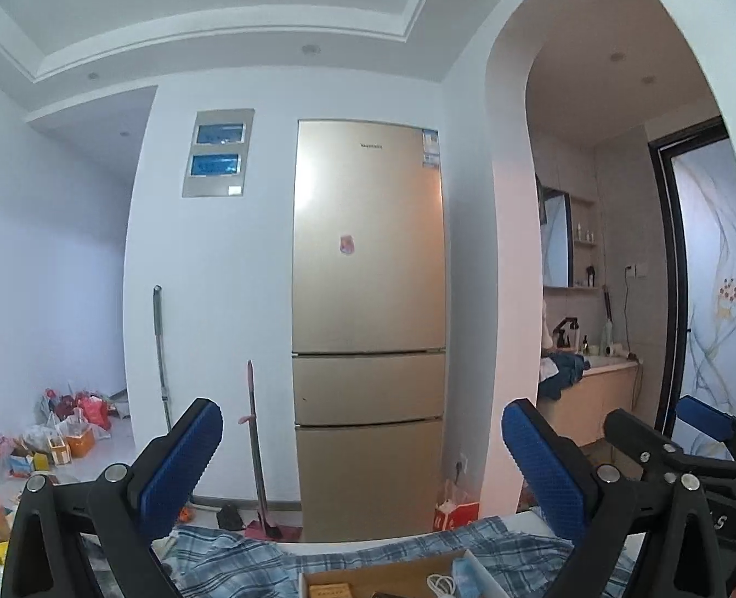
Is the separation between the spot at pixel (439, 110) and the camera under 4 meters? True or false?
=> true
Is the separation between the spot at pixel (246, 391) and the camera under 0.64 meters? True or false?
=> false
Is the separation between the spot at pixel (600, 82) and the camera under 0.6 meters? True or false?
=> false
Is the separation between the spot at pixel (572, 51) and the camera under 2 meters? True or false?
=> true
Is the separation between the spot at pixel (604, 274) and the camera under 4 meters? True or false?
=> true
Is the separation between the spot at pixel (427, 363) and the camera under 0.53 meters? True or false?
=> false
